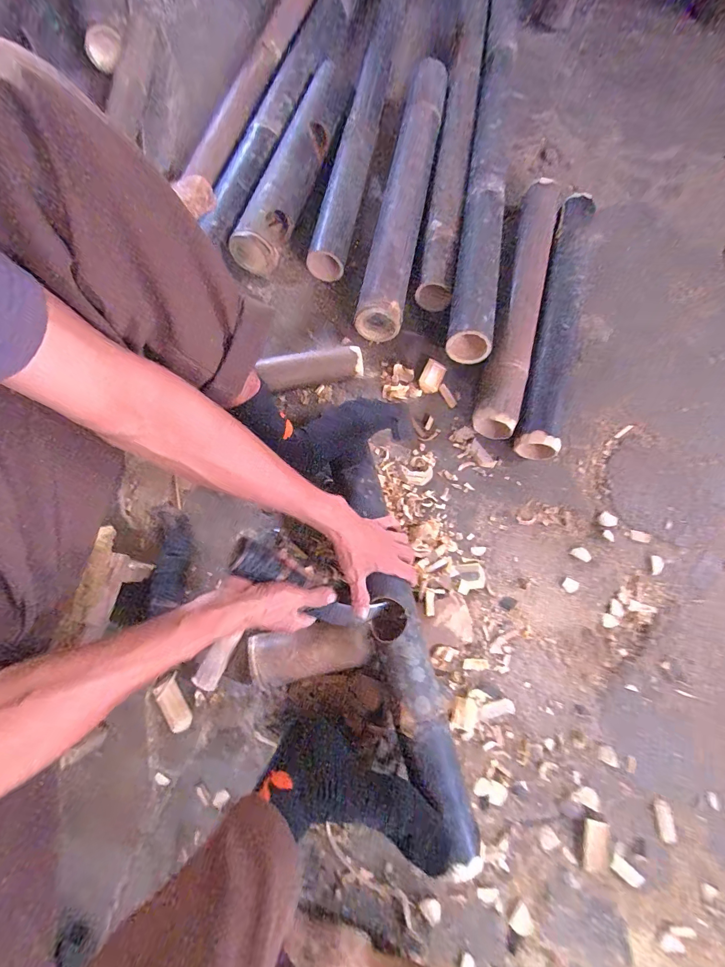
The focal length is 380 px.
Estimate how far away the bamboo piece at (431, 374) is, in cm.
66.7
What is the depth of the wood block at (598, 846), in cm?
49.3
